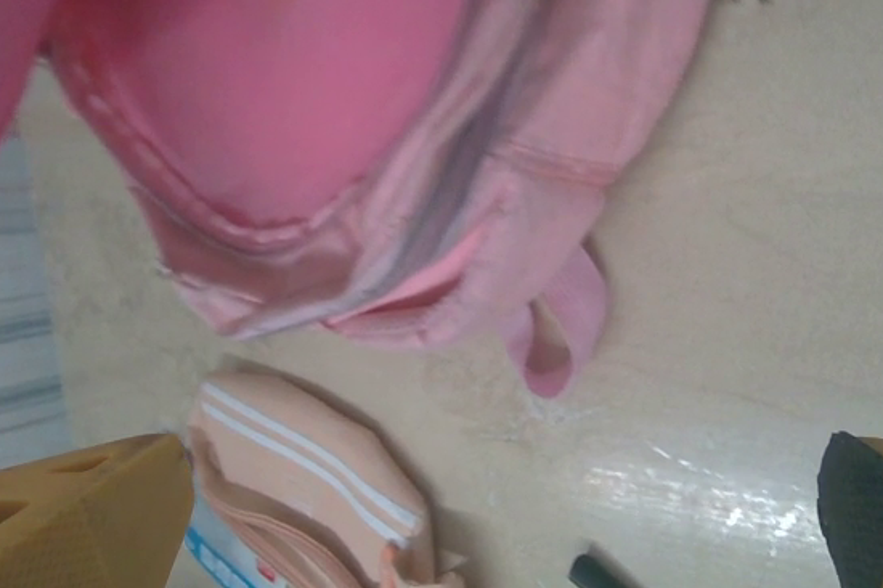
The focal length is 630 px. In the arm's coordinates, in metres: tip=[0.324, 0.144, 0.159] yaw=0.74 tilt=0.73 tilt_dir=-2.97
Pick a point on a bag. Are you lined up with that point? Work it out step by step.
Bag: pixel (304, 482)
Where the gripper would land, going straight down: (774, 304)
Gap right in the picture ≈ -0.259 m
Gap up in the picture ≈ -0.141 m
Picture right, in the arm's axes = (cos(yaw), sin(yaw)) = (cos(0.74), sin(0.74)) = (0.738, 0.674)
Picture up, in the arm's axes = (-sin(yaw), cos(yaw)) = (-0.674, 0.738)
Move = gap right · picture right + gap up · picture up = -0.259 · (0.738, 0.674) + (-0.141) · (-0.674, 0.738) = (-0.096, -0.279) m
New position = tip + move = (0.324, 0.144) + (-0.096, -0.279) = (0.228, -0.135) m
Length of the move = √((-0.096)² + (-0.279)²) = 0.295 m
Lined up (within 0.02 m)? 0.295 ≥ 0.02, so no
